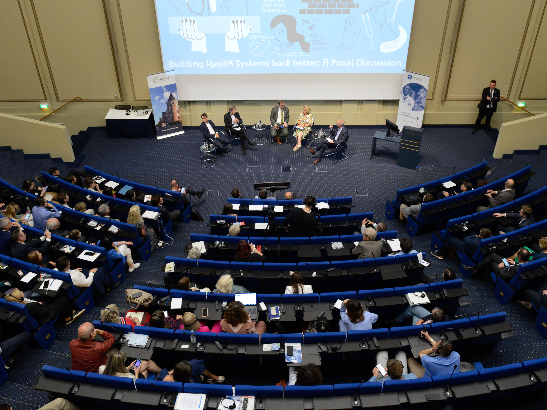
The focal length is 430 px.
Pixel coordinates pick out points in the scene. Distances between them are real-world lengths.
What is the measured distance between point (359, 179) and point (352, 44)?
351cm

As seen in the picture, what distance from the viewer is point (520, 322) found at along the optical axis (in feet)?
19.9

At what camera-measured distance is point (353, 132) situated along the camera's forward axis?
11.9m

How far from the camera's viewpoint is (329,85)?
37.3 ft

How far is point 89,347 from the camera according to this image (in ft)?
16.6

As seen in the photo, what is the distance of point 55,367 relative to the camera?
5139 mm

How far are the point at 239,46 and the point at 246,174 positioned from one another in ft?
10.6

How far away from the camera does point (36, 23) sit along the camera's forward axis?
421 inches

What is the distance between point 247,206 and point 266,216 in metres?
0.42

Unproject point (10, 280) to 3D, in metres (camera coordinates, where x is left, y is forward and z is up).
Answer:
(3.76, 6.33, -1.08)

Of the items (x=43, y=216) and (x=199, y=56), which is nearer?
(x=43, y=216)

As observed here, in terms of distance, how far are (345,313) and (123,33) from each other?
907 centimetres

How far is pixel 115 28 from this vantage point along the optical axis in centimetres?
1081

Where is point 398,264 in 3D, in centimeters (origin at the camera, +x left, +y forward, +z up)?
(-190, 653, -90)

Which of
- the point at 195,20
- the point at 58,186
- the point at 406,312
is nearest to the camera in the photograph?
the point at 406,312

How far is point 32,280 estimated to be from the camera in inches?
244

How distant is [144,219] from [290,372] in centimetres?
412

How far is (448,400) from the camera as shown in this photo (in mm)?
4608

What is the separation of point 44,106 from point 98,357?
8897 millimetres

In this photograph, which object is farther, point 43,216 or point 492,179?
point 492,179

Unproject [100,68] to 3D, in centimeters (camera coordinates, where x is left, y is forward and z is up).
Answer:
(452, 1135, 358)

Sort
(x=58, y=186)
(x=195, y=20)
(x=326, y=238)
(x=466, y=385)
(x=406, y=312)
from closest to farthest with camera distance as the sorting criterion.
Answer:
(x=466, y=385), (x=406, y=312), (x=326, y=238), (x=58, y=186), (x=195, y=20)

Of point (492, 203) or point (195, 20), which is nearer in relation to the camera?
point (492, 203)
